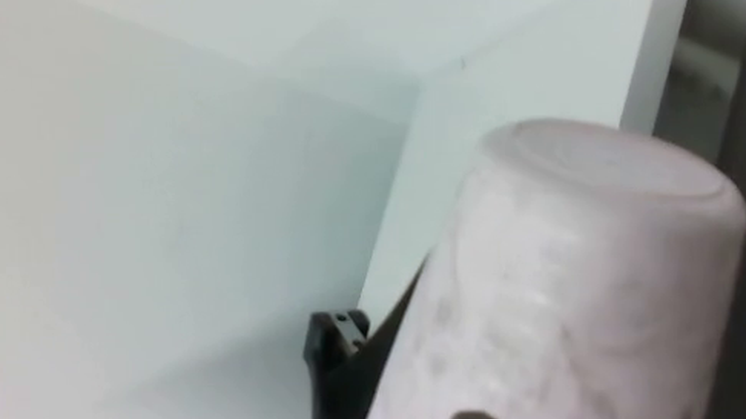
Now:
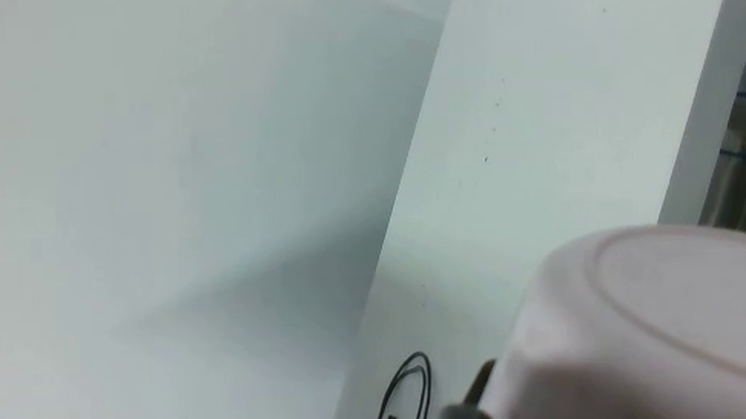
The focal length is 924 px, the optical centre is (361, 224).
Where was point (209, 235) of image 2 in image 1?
[193, 313]
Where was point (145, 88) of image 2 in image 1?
[139, 177]
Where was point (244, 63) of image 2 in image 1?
[230, 156]
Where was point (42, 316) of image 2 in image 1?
[33, 388]
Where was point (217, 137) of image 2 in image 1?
[203, 222]
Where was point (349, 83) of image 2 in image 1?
[325, 176]
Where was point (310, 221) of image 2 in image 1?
[288, 302]
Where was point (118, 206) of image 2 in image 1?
[110, 284]
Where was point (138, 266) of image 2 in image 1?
[126, 341]
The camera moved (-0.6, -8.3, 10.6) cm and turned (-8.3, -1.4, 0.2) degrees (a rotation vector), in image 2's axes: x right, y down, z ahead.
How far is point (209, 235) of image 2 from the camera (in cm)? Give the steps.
In image 1: (193, 313)
Lens distortion: small
With the camera's turn undone = (193, 313) rotated by (8.3, 1.4, -0.2) degrees = (217, 179)
Disparity in y = 179 − 235 = -56 px
Pixels from centre = 179 − 224 = -45 px
Depth = (focal length × move down − pixels from centre × move ahead) ÷ disparity = (924 × (-8.3) − (-45) × 10.6) ÷ (-56) = (-7669.2 − (-477)) ÷ (-56) = -7192.2 ÷ (-56) = 128.4 cm
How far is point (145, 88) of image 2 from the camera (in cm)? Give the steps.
In image 1: (139, 177)
Lens distortion: small
With the camera's turn undone = (139, 177) rotated by (8.3, 1.4, -0.2) degrees = (159, 42)
Disparity in y = 42 − 88 = -46 px
Pixels from centre = 42 − 224 = -182 px
Depth = (focal length × move down − pixels from centre × move ahead) ÷ disparity = (924 × (-8.3) − (-182) × 10.6) ÷ (-46) = (-7669.2 − (-1929.2)) ÷ (-46) = -5740 ÷ (-46) = 124.8 cm
